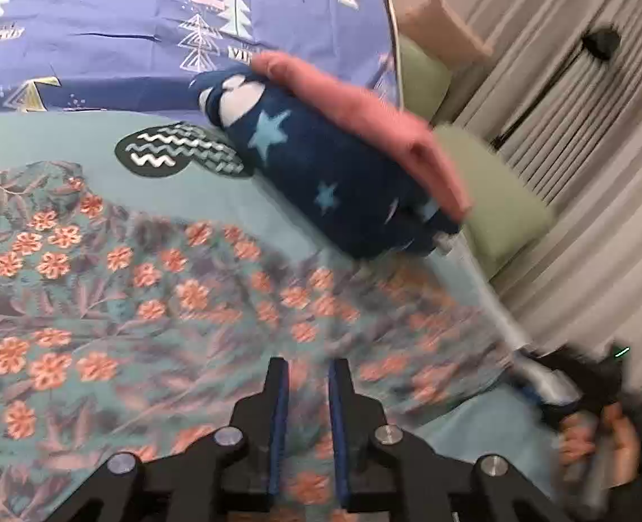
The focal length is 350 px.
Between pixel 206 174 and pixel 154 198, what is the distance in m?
0.069

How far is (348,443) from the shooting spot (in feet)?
0.251

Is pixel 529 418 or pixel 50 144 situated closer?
pixel 50 144

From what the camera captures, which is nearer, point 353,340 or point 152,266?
point 152,266

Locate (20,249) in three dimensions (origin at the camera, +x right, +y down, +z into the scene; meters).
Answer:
(-0.180, -0.011, 0.150)

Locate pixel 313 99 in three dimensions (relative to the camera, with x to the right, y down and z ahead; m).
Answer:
(-0.007, -0.155, 0.308)

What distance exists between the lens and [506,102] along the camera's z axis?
118.1cm

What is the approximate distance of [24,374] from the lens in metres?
0.112

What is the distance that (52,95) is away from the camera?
346 mm

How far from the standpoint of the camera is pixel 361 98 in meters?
0.266

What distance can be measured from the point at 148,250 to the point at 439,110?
1507 millimetres

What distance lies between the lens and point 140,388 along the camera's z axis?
14.3 centimetres

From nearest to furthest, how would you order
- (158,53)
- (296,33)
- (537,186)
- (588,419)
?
1. (588,419)
2. (158,53)
3. (296,33)
4. (537,186)

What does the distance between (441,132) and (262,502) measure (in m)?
1.370

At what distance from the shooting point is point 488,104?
48.62 inches

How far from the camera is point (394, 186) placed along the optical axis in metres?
0.281

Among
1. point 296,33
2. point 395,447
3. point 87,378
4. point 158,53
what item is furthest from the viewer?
point 296,33

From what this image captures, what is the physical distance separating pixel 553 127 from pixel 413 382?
1276 millimetres

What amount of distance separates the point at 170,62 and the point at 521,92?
1.293m

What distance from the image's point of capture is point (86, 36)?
16.29 inches

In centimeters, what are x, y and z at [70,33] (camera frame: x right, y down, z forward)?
(-44.1, -42.2, 39.7)

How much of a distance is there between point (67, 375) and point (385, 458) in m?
0.147
